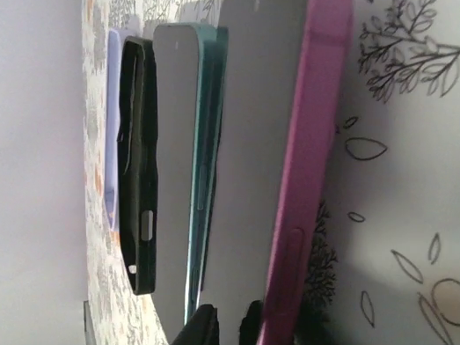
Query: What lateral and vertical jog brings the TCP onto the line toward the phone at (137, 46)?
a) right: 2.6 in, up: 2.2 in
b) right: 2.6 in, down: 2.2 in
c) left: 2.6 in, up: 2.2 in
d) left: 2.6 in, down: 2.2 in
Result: c)
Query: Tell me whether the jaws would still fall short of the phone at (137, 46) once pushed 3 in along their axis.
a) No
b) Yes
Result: b)
